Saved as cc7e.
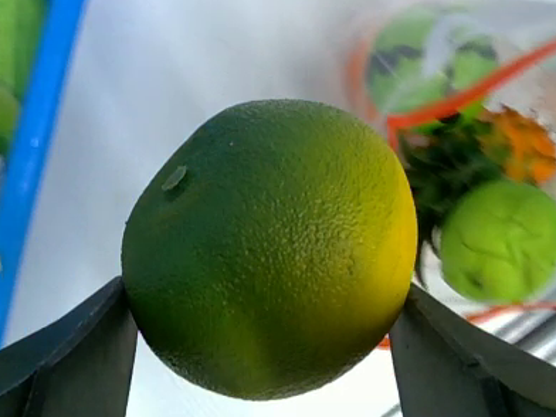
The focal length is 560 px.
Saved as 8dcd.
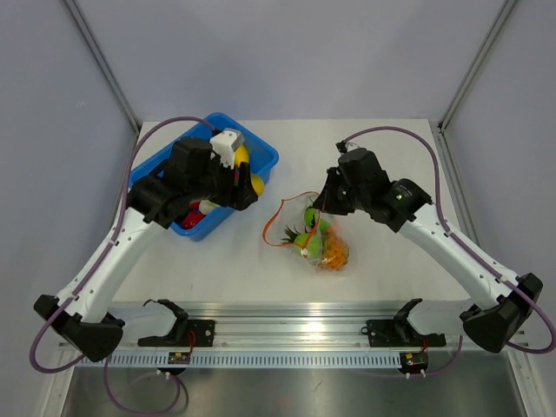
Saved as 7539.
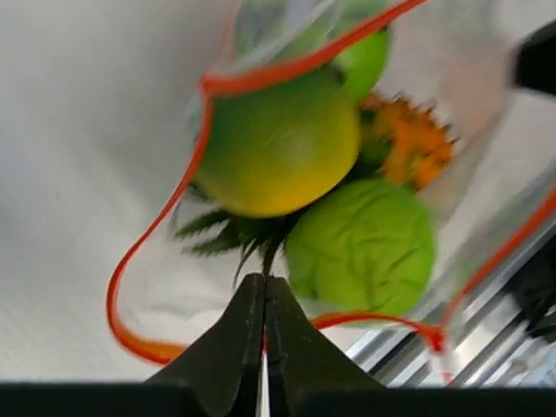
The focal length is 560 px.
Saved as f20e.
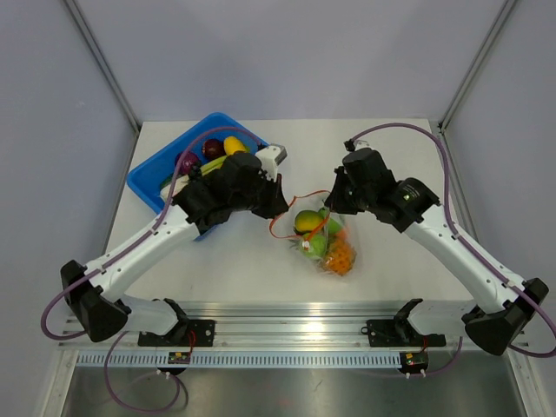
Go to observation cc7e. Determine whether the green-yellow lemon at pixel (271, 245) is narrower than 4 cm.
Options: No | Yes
No

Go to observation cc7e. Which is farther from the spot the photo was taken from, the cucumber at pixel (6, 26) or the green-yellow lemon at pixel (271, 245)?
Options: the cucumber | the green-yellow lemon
the cucumber

